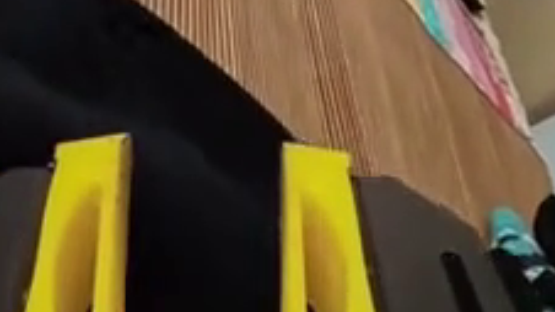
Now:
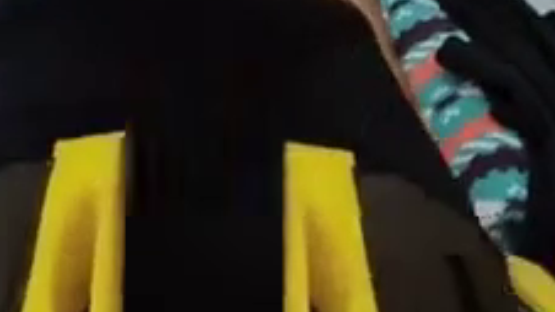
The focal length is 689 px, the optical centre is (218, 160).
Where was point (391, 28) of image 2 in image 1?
[499, 254]
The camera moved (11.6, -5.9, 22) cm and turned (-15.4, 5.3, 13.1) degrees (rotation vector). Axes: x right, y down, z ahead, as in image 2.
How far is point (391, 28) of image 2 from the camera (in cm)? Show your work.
In image 1: (499, 254)
Lens distortion: too large to triangulate
Depth: about 76.9 cm
